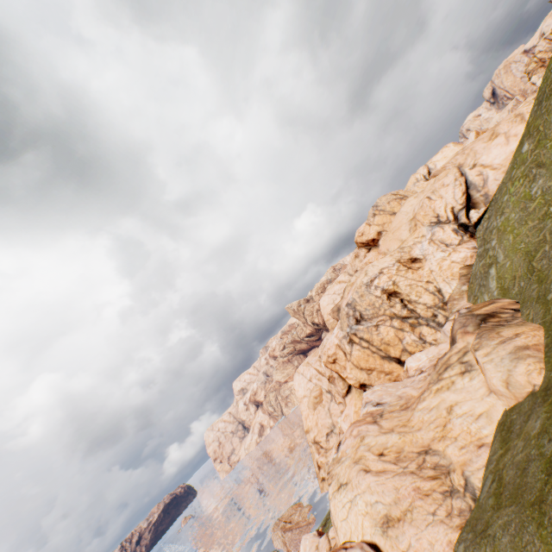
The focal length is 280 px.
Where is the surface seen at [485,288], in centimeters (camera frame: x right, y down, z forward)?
(1930, 115, 2547)

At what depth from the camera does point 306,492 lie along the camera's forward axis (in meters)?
60.0

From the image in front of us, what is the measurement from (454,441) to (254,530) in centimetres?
7406

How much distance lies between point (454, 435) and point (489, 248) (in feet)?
61.5

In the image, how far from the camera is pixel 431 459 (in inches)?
619

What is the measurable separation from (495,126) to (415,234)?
16.6 m

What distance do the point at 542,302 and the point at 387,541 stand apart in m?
16.8

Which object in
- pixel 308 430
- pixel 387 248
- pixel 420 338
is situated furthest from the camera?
pixel 308 430

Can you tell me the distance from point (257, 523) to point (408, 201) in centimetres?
8195

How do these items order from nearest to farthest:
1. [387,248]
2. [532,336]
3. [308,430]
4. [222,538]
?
[532,336]
[387,248]
[308,430]
[222,538]

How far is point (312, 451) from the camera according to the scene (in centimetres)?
6075

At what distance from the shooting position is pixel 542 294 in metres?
18.2

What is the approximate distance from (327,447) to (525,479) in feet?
194

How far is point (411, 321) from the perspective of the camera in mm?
36844

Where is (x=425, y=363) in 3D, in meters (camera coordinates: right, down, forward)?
(15.16, 8.87, 27.97)

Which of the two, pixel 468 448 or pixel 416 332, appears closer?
pixel 468 448

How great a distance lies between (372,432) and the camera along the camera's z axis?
2009cm

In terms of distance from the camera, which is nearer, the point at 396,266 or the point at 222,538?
the point at 396,266

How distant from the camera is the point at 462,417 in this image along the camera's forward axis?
16.7 m

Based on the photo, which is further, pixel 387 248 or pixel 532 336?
pixel 387 248

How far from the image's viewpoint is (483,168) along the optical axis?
3634 centimetres

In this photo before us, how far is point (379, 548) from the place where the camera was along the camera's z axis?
1398 cm

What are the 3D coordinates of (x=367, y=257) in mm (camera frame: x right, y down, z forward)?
(19324, -3901, 58062)
